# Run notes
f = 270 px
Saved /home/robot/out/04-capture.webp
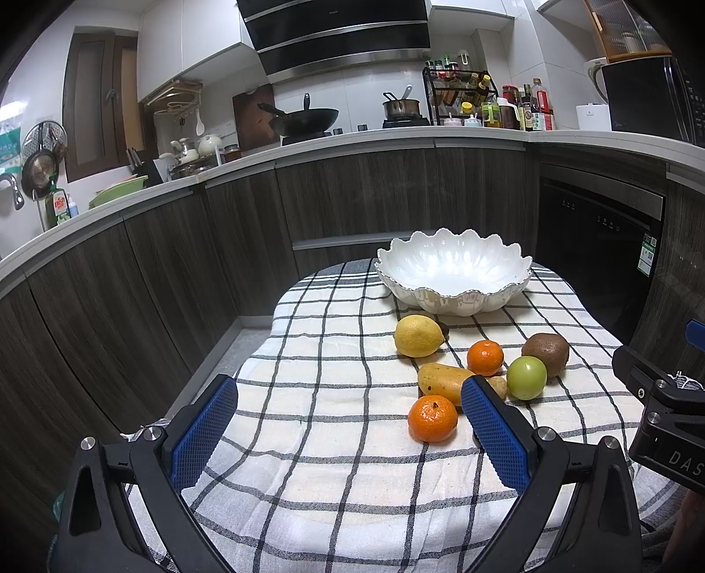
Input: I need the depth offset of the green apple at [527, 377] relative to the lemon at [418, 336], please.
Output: -8.9 cm
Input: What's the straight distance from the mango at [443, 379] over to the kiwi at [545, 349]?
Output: 13.2 cm
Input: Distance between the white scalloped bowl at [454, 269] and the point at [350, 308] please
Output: 23.9 cm
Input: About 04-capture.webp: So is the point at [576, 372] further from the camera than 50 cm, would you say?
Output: No
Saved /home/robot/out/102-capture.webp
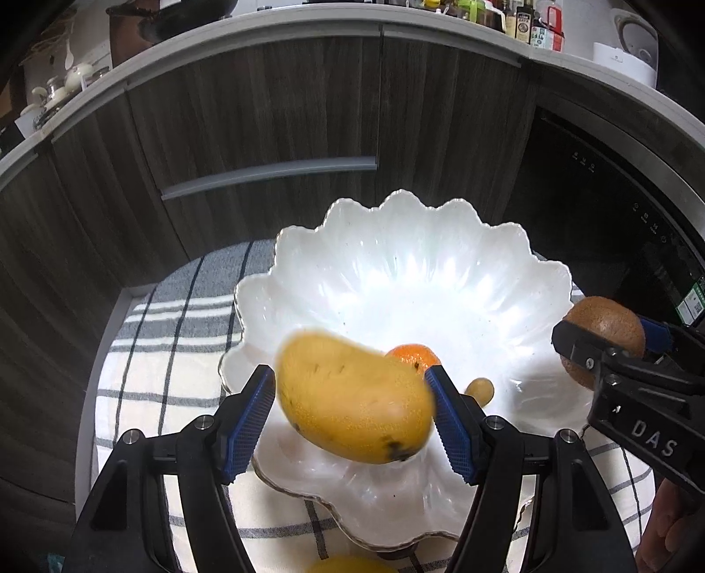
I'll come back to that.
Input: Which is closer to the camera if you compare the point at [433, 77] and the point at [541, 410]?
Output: The point at [541, 410]
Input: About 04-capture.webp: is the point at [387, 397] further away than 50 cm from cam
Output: No
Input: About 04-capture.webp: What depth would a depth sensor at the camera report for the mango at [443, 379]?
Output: 25.7 cm
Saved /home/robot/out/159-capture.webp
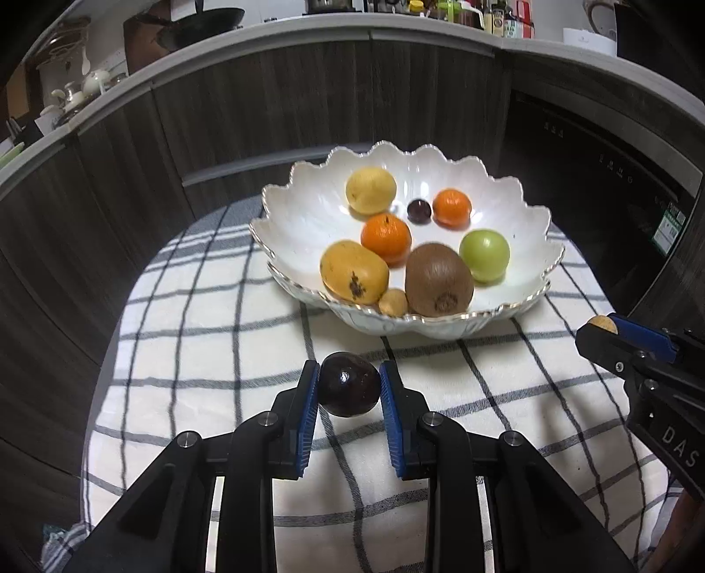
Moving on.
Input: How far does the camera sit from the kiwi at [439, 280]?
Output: 17.8 cm
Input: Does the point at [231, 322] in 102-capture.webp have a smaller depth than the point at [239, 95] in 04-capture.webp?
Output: Yes
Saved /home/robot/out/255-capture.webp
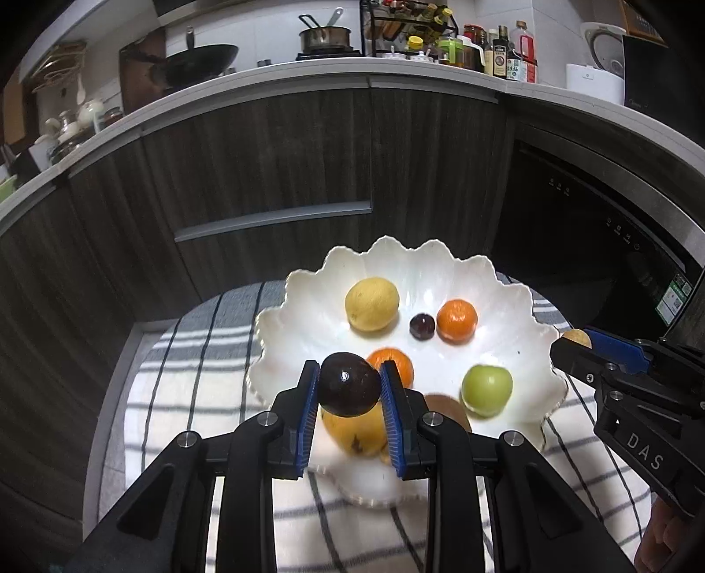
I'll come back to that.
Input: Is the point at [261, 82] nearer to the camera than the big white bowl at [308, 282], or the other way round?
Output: The big white bowl at [308, 282]
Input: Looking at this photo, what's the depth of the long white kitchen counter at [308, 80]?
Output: 46.2 cm
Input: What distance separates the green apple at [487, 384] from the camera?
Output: 20.0 cm
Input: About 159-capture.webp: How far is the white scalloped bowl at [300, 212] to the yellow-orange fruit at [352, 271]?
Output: 12.1 cm
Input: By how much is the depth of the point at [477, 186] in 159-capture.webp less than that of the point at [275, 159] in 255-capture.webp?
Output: 30.2 cm
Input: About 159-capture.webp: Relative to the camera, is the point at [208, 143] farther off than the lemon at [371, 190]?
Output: Yes
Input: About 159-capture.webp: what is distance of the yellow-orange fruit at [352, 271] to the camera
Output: 19.8 cm
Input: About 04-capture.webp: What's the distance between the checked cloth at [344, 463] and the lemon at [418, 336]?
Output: 17.0 cm
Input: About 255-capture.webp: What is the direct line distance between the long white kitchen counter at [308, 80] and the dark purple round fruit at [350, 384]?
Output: 64.4 cm
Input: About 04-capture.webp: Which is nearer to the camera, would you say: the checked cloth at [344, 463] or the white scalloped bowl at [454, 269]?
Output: The checked cloth
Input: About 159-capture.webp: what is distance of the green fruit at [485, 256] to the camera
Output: 20.8 cm
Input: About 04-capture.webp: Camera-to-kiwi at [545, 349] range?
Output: 24.9 cm
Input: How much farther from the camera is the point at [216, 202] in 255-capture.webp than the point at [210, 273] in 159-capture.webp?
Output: 36.2 cm
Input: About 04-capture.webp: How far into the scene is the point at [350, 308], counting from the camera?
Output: 47.9 cm
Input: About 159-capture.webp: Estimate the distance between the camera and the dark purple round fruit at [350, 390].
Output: 10.9 cm
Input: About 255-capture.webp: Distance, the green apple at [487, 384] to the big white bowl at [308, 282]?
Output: 20.5 cm
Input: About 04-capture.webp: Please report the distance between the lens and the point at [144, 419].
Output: 65.2 cm
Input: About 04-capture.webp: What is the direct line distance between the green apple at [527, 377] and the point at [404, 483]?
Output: 16.1 cm
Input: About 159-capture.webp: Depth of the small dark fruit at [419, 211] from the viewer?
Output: 28.4 cm
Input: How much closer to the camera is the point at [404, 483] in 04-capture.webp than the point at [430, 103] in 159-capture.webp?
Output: 38.4 cm
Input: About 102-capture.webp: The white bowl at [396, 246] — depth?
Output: 26.0 cm
